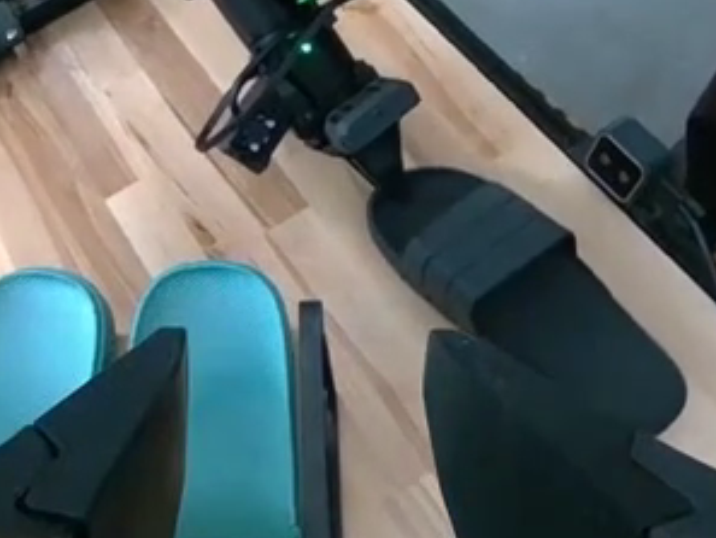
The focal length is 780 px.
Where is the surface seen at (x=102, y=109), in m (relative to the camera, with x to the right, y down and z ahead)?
(-0.222, -0.138, 0.649)

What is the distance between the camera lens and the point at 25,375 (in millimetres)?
370

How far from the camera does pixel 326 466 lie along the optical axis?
1.158 ft

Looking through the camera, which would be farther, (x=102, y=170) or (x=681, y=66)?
(x=681, y=66)

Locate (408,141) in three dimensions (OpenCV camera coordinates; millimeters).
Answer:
(38, -102, 629)

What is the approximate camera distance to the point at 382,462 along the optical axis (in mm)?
526

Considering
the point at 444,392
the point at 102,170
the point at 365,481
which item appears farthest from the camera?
the point at 102,170

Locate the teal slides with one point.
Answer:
(198, 372)

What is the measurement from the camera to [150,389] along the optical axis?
0.080 m

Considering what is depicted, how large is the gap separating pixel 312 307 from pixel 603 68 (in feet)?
4.915

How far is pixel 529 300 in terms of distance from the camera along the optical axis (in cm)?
53.4

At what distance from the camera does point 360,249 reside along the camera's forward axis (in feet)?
1.937

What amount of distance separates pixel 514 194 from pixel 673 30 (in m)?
1.400

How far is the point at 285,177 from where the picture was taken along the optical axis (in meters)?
0.618

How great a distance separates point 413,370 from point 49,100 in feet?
1.282

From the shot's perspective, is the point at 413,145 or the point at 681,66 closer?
the point at 413,145

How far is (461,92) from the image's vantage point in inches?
25.50

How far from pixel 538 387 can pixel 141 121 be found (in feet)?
1.991
